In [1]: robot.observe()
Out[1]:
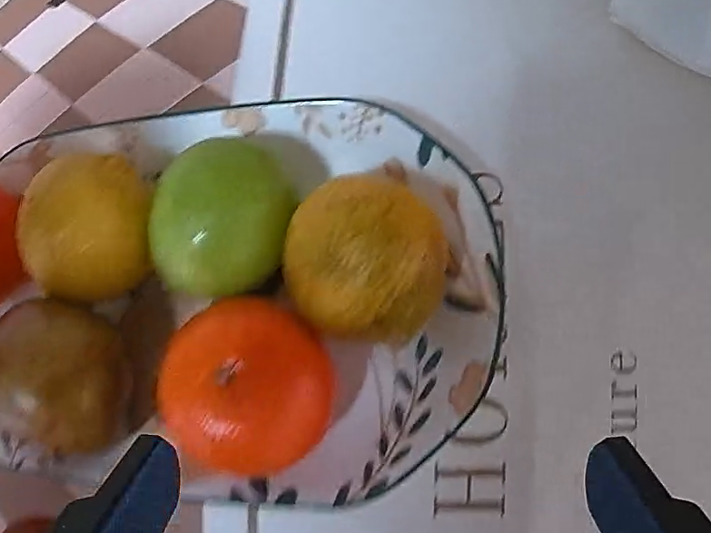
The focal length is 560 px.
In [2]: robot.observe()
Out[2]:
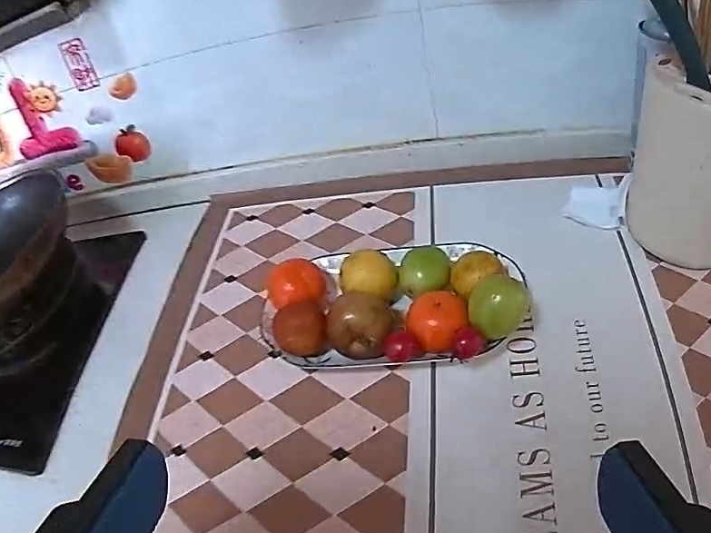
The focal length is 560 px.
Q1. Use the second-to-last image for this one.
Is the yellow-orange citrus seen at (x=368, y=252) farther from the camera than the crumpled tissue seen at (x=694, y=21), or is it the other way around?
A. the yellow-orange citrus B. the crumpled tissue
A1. B. the crumpled tissue

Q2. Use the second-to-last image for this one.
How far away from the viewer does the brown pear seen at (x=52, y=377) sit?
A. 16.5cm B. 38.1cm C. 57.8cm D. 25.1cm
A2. A. 16.5cm

